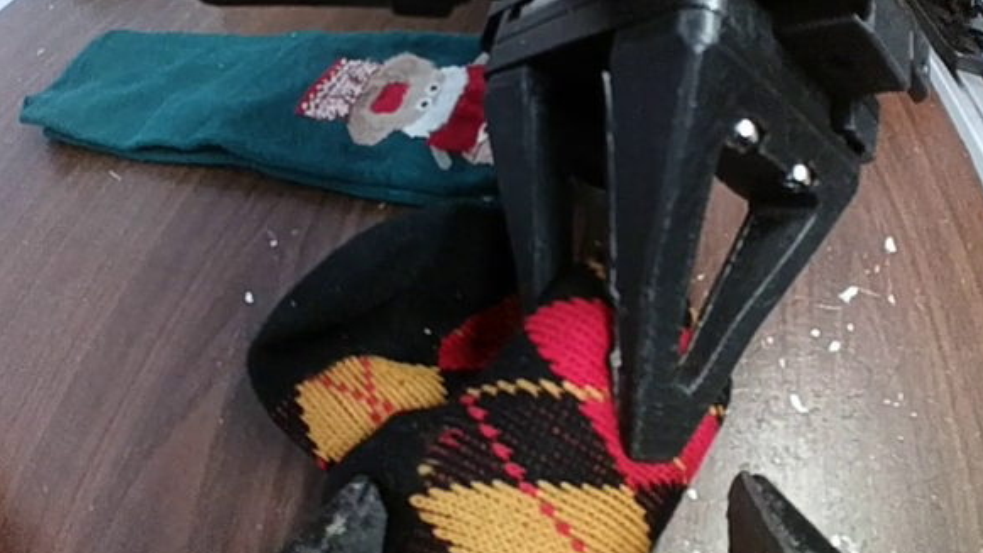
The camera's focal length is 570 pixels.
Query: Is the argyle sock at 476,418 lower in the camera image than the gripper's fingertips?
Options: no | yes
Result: no
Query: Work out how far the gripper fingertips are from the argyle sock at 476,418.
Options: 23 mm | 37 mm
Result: 23 mm
